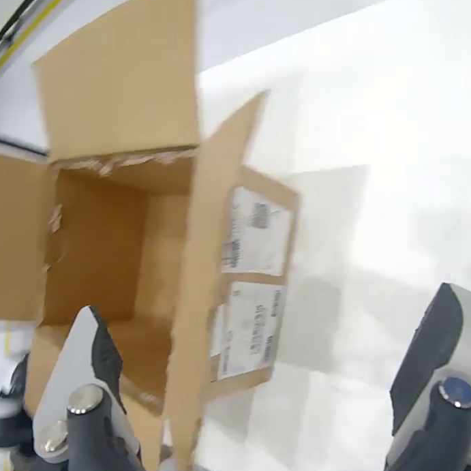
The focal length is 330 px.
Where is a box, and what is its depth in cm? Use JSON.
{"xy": [152, 224], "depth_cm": 54.6}
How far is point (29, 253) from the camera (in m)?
0.454
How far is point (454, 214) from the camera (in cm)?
30.0
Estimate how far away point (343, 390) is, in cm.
36.1
